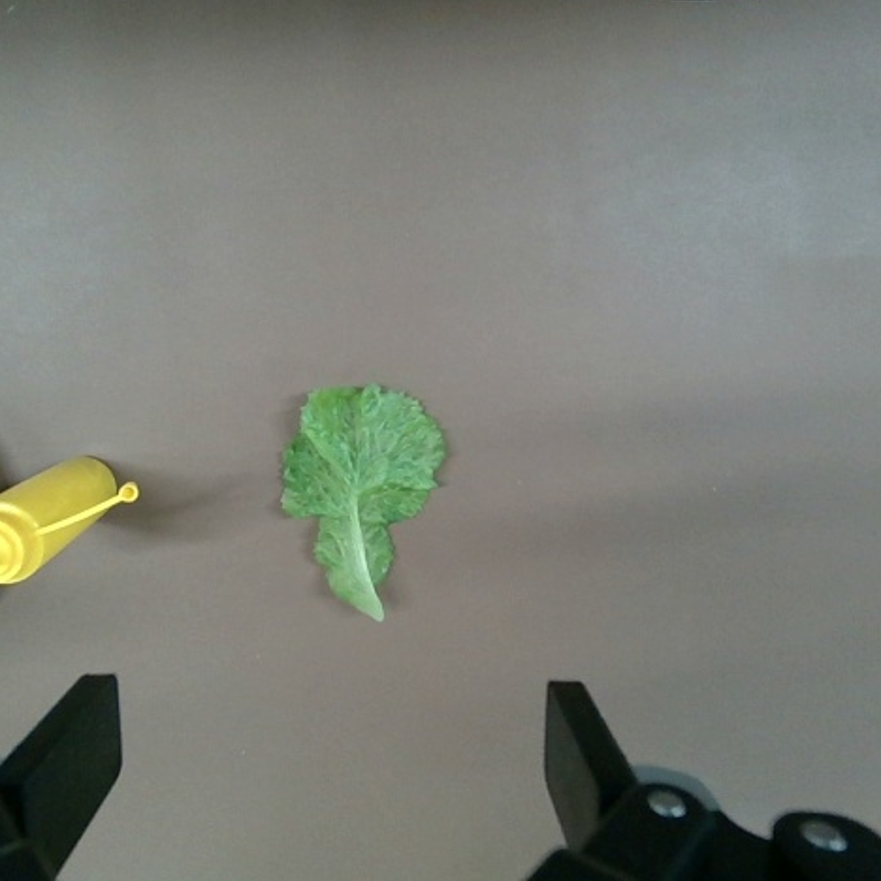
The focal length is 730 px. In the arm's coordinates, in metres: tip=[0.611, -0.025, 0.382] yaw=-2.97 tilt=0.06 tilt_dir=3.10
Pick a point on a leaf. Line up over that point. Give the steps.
Leaf: at (364, 458)
Spot straight below the gripper: (338, 451)
Error right in the picture ≈ 0.019 m
Error up in the picture ≈ -0.006 m
Picture right, in the arm's axes = (cos(yaw), sin(yaw)) = (cos(-2.97), sin(-2.97)) = (-0.985, -0.171)
Picture up, in the arm's axes = (-sin(yaw), cos(yaw)) = (0.171, -0.985)
Move = error right * picture right + error up * picture up = 0.019 * (-0.985, -0.171) + (-0.006) * (0.171, -0.985) = (-0.020, 0.003) m
Goal = tip + move = (0.611, -0.025) + (-0.020, 0.003) = (0.591, -0.022) m
Length of the move = sqrt((-0.020)^2 + 0.003^2) = 0.02022 m
Lined up before the move (within 0.02 m)? 0.02022 >= 0.02, so no
